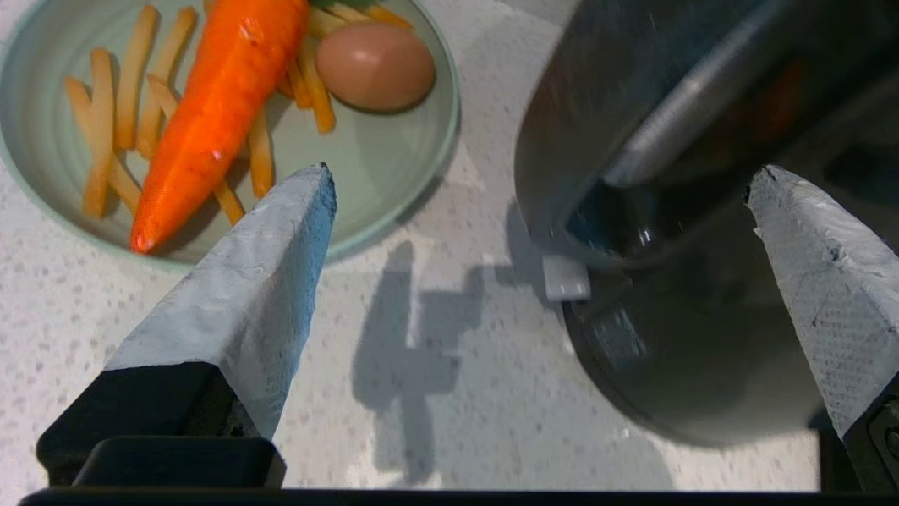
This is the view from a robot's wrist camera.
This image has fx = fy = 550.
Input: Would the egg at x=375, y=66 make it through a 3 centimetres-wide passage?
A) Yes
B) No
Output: B
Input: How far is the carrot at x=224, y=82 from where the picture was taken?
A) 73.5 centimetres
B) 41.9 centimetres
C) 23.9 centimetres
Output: C
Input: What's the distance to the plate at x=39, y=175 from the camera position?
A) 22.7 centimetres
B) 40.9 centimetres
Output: A
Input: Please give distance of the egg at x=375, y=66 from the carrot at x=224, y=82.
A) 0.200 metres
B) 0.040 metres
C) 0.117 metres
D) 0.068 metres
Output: D
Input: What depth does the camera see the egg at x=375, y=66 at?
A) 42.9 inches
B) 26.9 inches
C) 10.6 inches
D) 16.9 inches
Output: C
